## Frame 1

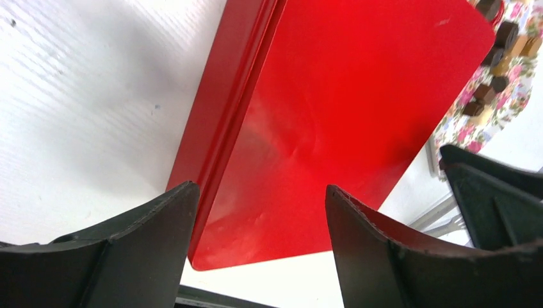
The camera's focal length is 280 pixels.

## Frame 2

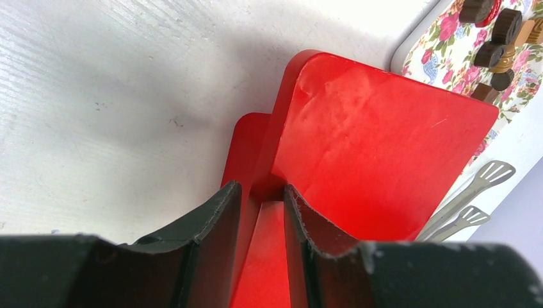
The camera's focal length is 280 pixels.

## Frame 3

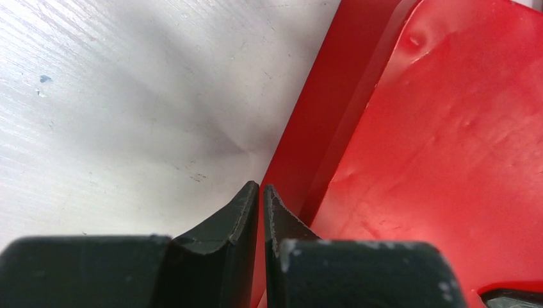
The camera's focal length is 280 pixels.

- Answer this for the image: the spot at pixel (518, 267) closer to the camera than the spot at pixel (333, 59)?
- No
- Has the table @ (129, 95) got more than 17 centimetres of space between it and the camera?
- No
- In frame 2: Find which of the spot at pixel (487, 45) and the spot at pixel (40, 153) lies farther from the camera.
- The spot at pixel (487, 45)
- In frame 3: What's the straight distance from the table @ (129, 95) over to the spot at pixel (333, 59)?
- 9.8 centimetres
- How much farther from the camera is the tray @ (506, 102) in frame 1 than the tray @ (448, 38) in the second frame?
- 20.6 centimetres
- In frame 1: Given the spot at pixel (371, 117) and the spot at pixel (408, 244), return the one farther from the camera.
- The spot at pixel (371, 117)
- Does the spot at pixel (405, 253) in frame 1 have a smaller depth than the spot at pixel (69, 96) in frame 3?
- Yes
